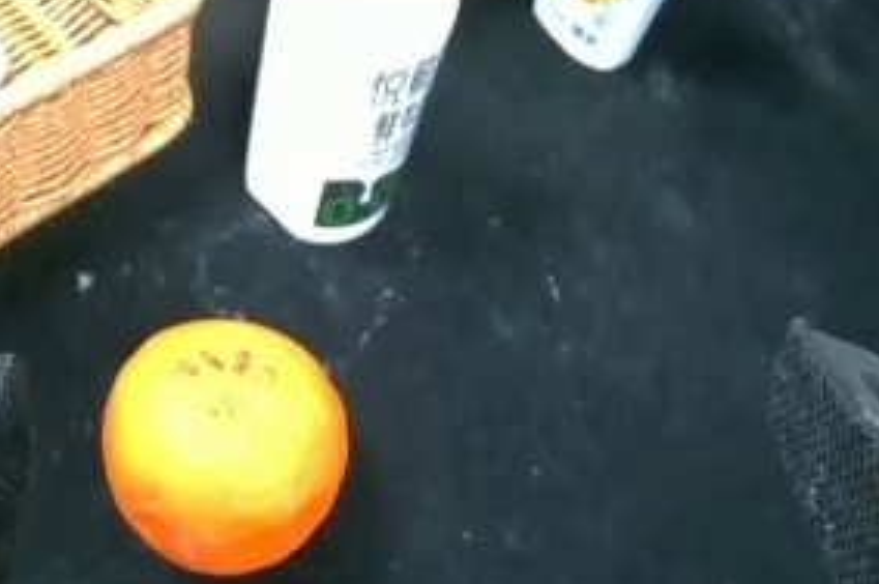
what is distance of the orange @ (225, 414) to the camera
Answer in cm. 27.0 centimetres
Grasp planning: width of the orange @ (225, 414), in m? 0.068 metres
